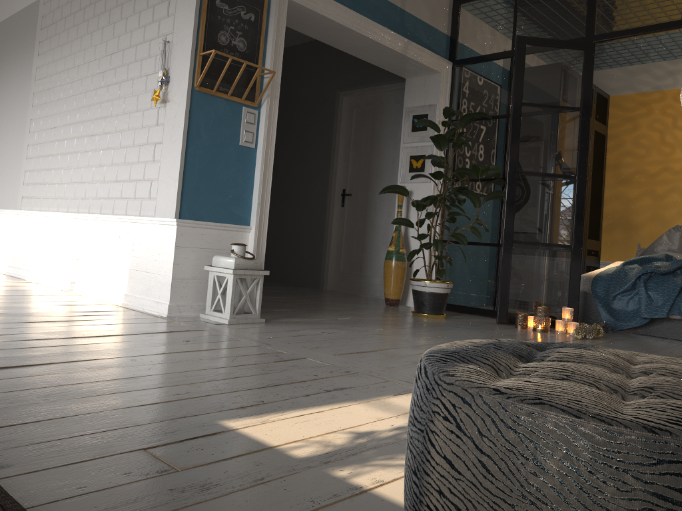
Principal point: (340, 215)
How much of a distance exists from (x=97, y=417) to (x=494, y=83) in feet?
15.2

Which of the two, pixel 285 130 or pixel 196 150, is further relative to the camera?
pixel 285 130

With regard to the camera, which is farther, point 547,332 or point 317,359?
point 547,332

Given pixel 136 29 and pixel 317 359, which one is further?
pixel 136 29

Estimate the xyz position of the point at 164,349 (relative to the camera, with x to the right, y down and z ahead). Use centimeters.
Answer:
(-76, 58, 256)

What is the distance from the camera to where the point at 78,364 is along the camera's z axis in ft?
7.11

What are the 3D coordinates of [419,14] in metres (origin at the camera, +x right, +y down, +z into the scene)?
(0.71, -1.82, 5.34)

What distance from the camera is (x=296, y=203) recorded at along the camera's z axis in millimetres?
7142

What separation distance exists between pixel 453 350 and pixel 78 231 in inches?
163

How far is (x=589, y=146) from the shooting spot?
22.3 feet

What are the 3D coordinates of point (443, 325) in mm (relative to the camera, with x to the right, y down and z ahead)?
(755, 811, 4349)

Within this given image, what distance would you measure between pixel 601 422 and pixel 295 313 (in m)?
3.68

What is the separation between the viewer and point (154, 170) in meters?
3.78

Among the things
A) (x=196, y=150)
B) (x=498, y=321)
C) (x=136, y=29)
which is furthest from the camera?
(x=498, y=321)

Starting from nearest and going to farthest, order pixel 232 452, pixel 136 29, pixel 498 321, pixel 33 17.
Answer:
pixel 232 452 → pixel 136 29 → pixel 498 321 → pixel 33 17

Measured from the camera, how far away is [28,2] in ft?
19.1

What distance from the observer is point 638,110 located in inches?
276

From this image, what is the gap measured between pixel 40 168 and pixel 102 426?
4.23 metres

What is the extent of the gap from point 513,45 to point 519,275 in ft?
6.85

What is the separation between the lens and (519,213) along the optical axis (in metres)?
4.66

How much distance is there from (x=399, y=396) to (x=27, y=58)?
5297 mm

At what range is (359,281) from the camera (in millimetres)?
6491

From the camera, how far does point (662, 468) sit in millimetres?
659
